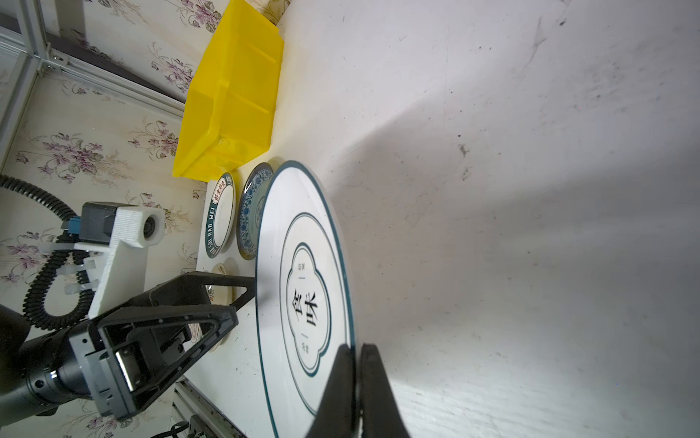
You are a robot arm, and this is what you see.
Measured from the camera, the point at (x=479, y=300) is 16 cm away.
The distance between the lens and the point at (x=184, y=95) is 78 cm.
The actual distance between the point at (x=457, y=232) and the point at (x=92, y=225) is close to 28 cm.
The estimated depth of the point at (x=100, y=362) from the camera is 17 cm.
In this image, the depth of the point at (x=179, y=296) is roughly 25 cm.
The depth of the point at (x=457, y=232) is 17 cm.
